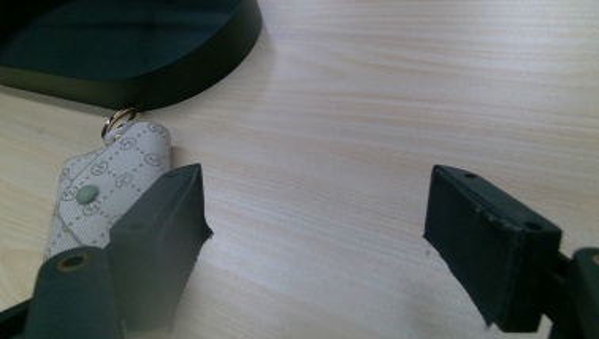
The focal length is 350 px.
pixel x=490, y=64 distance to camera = 19.4 cm.
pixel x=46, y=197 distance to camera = 20.5 cm.
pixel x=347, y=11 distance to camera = 24.7 cm.
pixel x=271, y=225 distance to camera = 16.5 cm.
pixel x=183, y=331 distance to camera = 14.5 cm.
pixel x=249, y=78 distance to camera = 22.9 cm.
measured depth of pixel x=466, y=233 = 8.1 cm.
